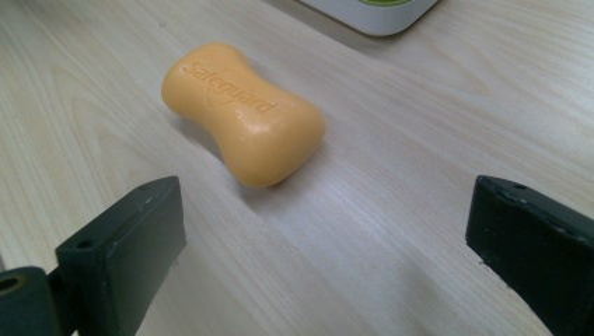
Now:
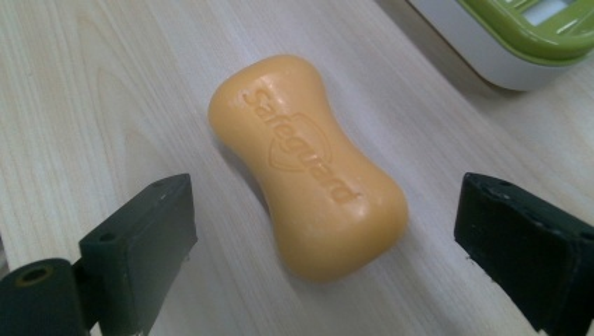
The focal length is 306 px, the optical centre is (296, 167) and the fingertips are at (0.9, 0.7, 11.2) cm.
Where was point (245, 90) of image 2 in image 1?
[184, 65]
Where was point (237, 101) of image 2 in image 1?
[179, 72]
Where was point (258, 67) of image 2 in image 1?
[191, 53]
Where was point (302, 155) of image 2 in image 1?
[231, 92]
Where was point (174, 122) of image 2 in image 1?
[138, 120]
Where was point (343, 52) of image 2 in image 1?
[262, 44]
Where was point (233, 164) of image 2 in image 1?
[189, 135]
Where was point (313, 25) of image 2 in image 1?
[236, 34]
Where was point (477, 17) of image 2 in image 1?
out of view
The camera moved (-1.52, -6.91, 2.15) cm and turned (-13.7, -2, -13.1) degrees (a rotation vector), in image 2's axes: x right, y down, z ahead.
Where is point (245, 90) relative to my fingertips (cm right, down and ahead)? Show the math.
Same point in image 1: (184, 65)
Lens distortion: small
Corrected for the turn = (184, 65) rotated by (13.7, 2, 13.1) degrees = (220, -48)
Shift in y = -48 − 90 = -138 px
Pixels from centre = -48 − 167 = -215 px
Depth = (focal length × move down − pixels from centre × move ahead) ÷ shift = (306 × (-6.91) − (-215) × 2.15) ÷ (-138) = (-2114.46 − (-462.25)) ÷ (-138) = -1652.21 ÷ (-138) = 12.0 cm
Right of the camera = (x − centre x) × depth ÷ focal length = (245 − 296) × 12.0 ÷ 306 = -2.0 cm
Down from the camera = (y − centre y) × depth ÷ focal length = (90 − 167) × 12.0 ÷ 306 = -3.0 cm
From the fingertips = (right, down, depth) − fingertips = (-2.0, -3.0, 12.0) − (0.9, 0.7, 11.2) = (-2.9, -3.7, 0.8) cm
If I closed now, would that point be between the fingertips? no
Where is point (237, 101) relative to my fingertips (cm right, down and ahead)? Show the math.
Same point in image 1: (179, 72)
Lens distortion: small
Corrected for the turn = (179, 72) rotated by (13.7, 2, 13.1) degrees = (214, -41)
Shift in y = -41 − 101 = -142 px
Pixels from centre = -41 − 167 = -208 px
Depth = (focal length × move down − pixels from centre × move ahead) ÷ shift = (306 × (-6.91) − (-208) × 2.15) ÷ (-142) = (-2114.46 − (-447.2)) ÷ (-142) = -1667.26 ÷ (-142) = 11.7 cm
Right of the camera = (x − centre x) × depth ÷ focal length = (237 − 296) × 11.7 ÷ 306 = -2.3 cm
Down from the camera = (y − centre y) × depth ÷ focal length = (101 − 167) × 11.7 ÷ 306 = -2.5 cm
From the fingertips = (right, down, depth) − fingertips = (-2.3, -2.5, 11.7) − (0.9, 0.7, 11.2) = (-3.2, -3.2, 0.5) cm
If I closed now, would that point be between the fingertips? no
